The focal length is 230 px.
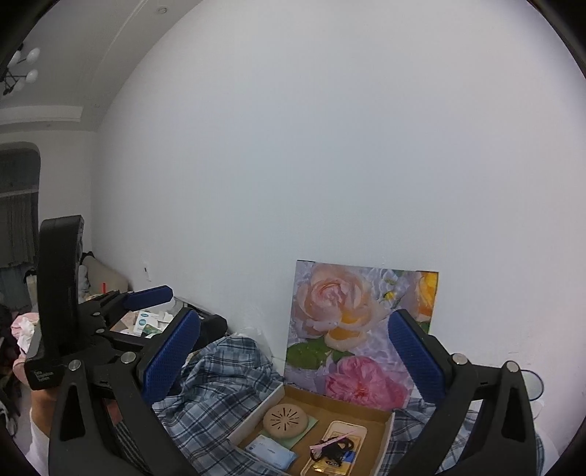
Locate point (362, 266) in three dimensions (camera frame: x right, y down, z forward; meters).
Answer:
(0.136, 0.042, 0.425)

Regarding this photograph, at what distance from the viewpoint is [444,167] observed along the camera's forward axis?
0.32 meters

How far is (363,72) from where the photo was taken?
369mm

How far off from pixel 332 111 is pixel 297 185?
0.608ft

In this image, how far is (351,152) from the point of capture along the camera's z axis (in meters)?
0.41

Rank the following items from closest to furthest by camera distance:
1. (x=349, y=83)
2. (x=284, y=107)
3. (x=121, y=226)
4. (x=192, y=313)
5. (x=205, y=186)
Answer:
(x=192, y=313) < (x=349, y=83) < (x=284, y=107) < (x=205, y=186) < (x=121, y=226)

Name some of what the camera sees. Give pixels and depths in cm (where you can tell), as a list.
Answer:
- round tan slotted disc (286, 420): 31.6 cm
- blue tissue pack (270, 450)
- cardboard box (275, 400): 37.7 cm
- rose-print board (361, 333): 39.5 cm
- pink clip (327, 443)
- crumpled blue plaid cloth (219, 377): 45.7 cm

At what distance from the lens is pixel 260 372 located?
1.457ft

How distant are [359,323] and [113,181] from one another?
1.67m

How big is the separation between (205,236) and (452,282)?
2.148 ft

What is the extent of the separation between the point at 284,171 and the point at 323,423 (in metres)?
0.54

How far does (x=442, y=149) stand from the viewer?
0.32 meters

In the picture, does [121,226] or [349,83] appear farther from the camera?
[121,226]

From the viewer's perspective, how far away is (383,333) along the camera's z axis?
14.66 inches

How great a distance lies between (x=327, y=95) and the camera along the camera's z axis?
1.377 ft

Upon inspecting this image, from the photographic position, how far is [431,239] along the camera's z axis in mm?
354

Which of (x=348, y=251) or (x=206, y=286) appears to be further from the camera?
(x=206, y=286)

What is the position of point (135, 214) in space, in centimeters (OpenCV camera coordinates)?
(-80.0, -15.6, 94.6)
